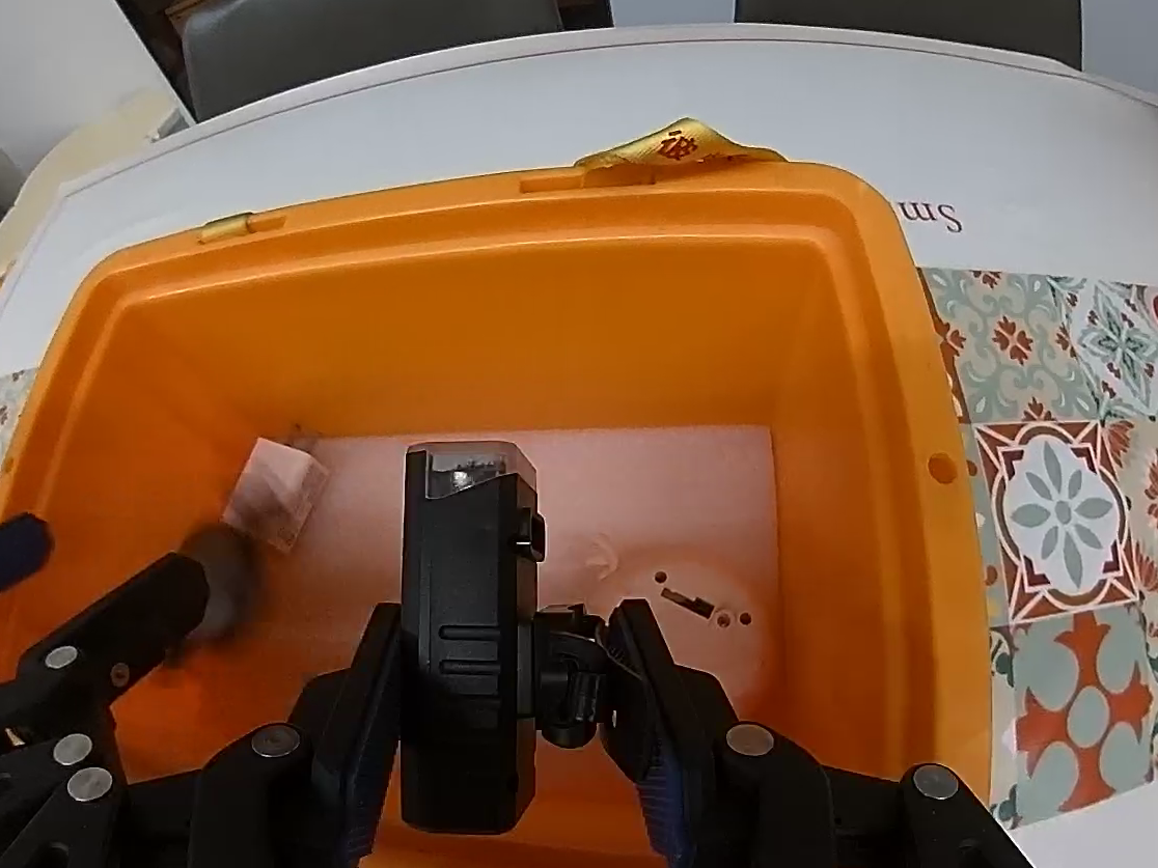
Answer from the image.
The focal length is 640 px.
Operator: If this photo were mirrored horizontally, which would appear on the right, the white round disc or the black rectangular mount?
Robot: the black rectangular mount
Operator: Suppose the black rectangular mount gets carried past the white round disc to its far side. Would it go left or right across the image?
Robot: right
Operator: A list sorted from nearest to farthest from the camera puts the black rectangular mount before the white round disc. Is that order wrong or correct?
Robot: correct
